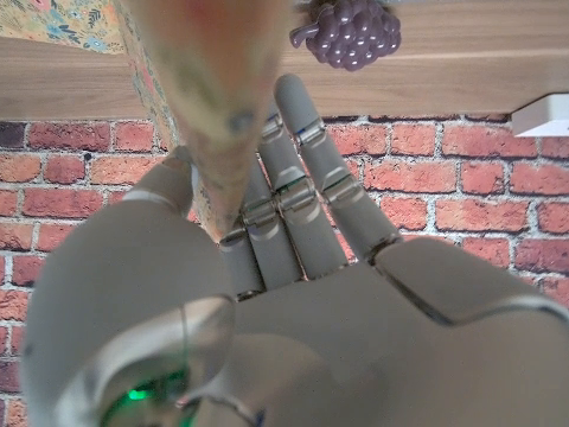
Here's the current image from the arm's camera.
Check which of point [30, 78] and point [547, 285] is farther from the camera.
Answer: point [547, 285]
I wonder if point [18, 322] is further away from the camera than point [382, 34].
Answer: yes
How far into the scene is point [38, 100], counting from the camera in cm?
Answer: about 44.5cm
